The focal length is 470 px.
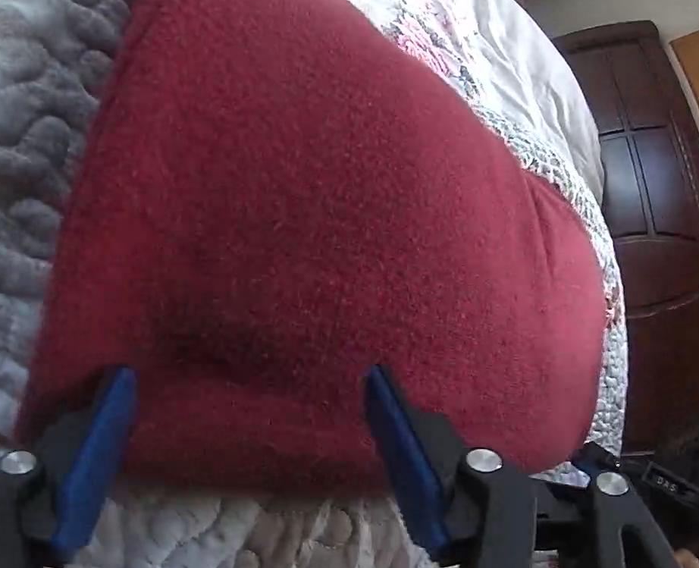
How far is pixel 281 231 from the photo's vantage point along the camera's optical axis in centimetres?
14.1

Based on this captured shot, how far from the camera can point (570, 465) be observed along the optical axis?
326mm

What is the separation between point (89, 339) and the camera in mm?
103

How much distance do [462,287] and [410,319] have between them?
0.038 meters

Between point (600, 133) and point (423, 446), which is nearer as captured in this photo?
point (423, 446)

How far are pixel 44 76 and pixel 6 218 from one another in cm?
5.3

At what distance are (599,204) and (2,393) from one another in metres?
1.225

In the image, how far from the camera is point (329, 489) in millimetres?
161

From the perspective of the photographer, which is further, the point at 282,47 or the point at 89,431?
the point at 282,47

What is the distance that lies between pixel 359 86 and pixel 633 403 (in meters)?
1.091

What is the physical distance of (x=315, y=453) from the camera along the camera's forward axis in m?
0.147

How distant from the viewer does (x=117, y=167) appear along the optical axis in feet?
0.364

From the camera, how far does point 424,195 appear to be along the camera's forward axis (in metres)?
0.182

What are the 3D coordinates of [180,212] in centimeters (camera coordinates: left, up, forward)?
(4.6, 2.0, 12.3)

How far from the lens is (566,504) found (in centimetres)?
7.9

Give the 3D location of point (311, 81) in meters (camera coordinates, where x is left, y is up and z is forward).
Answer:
(0.011, 0.070, 0.152)

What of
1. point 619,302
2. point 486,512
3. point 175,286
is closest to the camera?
point 486,512

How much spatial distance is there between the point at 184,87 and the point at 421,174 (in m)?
0.098

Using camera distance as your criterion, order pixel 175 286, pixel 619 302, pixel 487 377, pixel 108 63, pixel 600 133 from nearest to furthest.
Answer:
pixel 175 286
pixel 108 63
pixel 487 377
pixel 619 302
pixel 600 133

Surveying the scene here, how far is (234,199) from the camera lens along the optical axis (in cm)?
13.3

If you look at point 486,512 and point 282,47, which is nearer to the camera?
point 486,512

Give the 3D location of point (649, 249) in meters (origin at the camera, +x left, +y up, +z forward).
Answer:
(-0.788, 0.068, 1.032)

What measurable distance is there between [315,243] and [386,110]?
6.7 cm
